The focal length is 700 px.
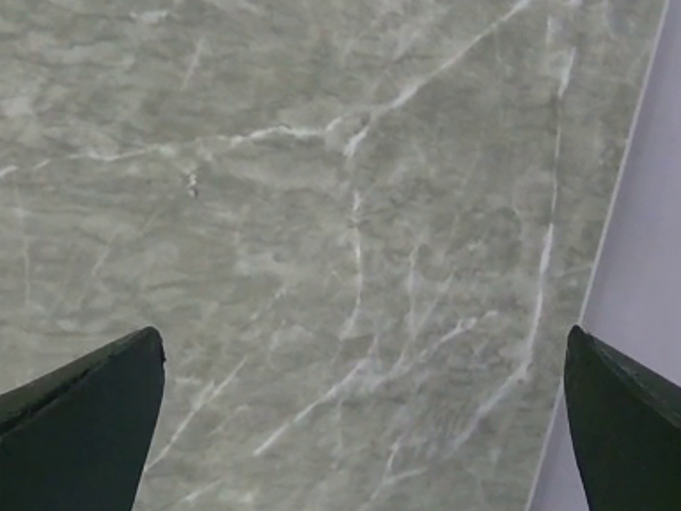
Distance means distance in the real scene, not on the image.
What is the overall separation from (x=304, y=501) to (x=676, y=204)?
29.0 centimetres

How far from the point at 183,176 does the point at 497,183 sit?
18.5cm

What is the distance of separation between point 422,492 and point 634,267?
199 millimetres

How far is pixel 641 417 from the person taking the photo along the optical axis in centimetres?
10.0

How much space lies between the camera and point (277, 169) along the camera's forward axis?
383 mm

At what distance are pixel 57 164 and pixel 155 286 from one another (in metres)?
0.08

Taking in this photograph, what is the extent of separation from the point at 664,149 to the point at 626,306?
0.10 meters

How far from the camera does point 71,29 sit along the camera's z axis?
1.133ft

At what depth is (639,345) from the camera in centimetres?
42.6

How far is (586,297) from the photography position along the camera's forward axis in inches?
17.79

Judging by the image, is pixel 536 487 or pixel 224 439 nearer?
pixel 224 439

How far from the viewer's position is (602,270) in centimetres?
45.4

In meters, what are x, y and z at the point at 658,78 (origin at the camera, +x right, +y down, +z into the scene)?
(0.210, -0.116, 0.446)

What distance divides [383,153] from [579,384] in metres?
0.28

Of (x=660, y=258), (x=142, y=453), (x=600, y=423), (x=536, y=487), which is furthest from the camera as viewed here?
(x=536, y=487)

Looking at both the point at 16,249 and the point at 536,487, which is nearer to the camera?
the point at 16,249

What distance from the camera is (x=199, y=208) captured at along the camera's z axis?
373 mm

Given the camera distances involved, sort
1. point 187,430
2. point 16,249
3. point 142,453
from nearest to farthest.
point 142,453, point 16,249, point 187,430

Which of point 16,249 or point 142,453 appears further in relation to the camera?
point 16,249

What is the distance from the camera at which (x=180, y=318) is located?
0.38 metres

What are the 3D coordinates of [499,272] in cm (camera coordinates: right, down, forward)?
(9.9, 1.1, 43.1)

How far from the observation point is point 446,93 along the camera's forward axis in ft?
1.33

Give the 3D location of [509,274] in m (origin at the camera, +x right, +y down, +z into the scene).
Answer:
(0.107, 0.012, 0.433)
